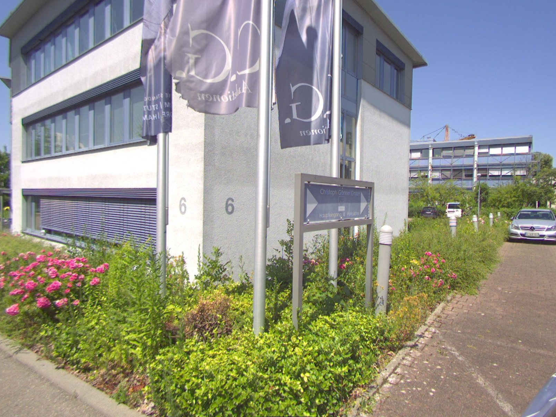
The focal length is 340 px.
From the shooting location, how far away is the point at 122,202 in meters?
10.6

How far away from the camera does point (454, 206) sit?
3334 cm

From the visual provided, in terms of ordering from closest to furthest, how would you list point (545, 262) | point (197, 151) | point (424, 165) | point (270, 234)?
point (270, 234) → point (197, 151) → point (545, 262) → point (424, 165)

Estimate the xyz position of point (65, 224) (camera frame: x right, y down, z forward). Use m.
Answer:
(-8.16, 0.60, 13.51)

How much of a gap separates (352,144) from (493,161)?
41.4 metres

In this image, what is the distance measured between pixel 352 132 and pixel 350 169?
4.62ft

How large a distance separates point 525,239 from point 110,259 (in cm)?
1678

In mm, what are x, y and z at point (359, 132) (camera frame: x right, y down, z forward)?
(3237, -2895, 13634)

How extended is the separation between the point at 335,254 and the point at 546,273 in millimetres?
4567

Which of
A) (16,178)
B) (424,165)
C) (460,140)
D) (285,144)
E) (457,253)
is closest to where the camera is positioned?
(285,144)

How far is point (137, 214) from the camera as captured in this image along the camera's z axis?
998 centimetres

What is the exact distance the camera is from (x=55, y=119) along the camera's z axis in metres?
14.4

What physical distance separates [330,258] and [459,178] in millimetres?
48362

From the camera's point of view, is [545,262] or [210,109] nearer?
[210,109]

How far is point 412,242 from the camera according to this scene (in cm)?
695

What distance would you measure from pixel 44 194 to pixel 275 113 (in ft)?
49.6

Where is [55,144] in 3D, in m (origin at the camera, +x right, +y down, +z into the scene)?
(-9.16, -2.54, 14.40)

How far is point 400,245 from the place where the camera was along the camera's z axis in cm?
642

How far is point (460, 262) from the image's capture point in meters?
6.15

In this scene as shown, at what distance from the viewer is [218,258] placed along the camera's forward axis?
822 centimetres

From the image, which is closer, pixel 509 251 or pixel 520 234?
pixel 509 251

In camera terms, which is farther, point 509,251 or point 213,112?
point 509,251

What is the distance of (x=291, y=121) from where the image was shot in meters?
4.56
